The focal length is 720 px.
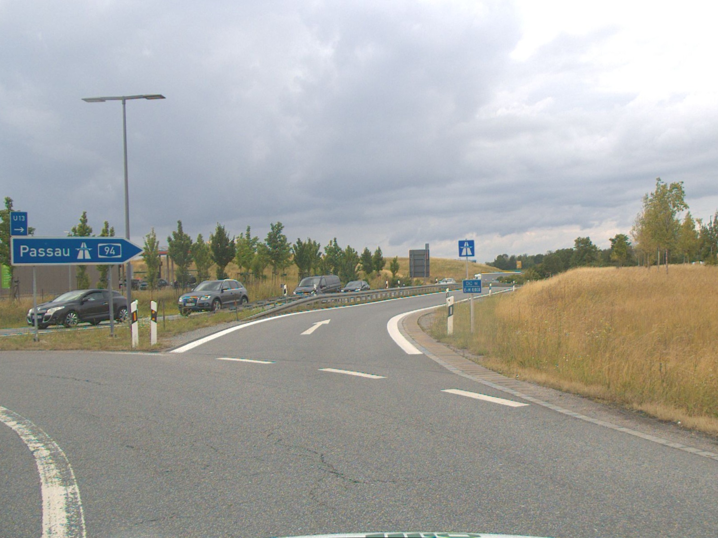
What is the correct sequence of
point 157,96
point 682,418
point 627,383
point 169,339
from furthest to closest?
point 157,96 → point 169,339 → point 627,383 → point 682,418

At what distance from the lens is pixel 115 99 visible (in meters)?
23.1

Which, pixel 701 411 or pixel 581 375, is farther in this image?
pixel 581 375

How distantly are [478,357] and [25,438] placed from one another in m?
8.25

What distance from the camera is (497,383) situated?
10099 millimetres

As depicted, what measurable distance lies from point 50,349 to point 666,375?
15.2m

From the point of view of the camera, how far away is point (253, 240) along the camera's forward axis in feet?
262

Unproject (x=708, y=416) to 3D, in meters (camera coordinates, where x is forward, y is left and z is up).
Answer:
(6.98, -3.41, -1.37)

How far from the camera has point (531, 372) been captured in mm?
10863

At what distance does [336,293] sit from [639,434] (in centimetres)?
3995

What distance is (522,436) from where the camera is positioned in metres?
6.77

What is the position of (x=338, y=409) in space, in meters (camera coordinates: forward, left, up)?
(8.30, 0.23, -1.53)

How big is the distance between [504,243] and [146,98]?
12075mm

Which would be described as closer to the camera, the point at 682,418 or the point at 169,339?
the point at 682,418

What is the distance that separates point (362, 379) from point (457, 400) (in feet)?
7.34

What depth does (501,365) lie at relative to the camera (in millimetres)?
11936

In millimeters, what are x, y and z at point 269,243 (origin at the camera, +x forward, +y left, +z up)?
(76842, 9366, 2555)

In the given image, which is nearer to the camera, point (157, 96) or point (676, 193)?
point (157, 96)

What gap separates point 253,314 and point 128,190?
767cm

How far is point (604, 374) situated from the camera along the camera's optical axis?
31.9 ft

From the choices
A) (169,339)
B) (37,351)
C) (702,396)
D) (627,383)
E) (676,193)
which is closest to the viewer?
(702,396)

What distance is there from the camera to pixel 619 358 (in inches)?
395

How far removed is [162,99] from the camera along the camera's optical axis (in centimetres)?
2313
